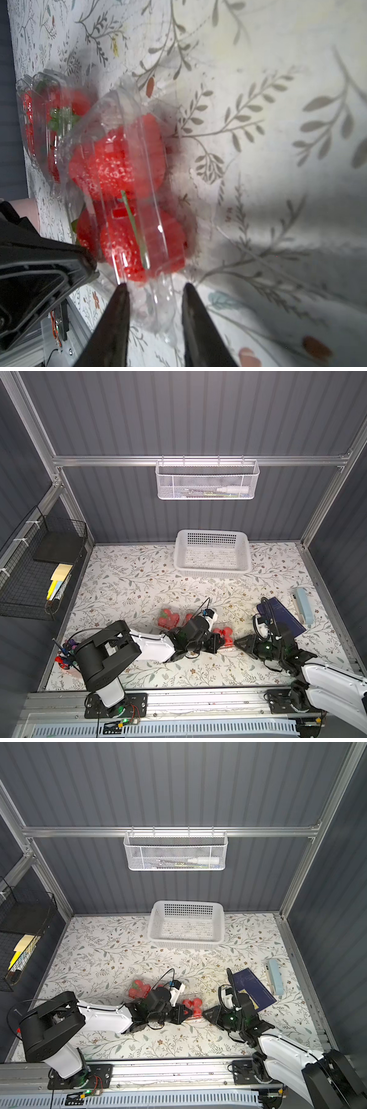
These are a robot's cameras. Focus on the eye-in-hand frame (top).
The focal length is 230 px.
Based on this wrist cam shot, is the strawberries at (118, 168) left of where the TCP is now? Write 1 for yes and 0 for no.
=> 1
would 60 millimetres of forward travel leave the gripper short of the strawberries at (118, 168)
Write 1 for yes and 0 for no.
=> 0
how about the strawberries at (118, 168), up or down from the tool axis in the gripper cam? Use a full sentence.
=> From the wrist cam's viewpoint, getting the tool on the strawberries at (118, 168) means going up.
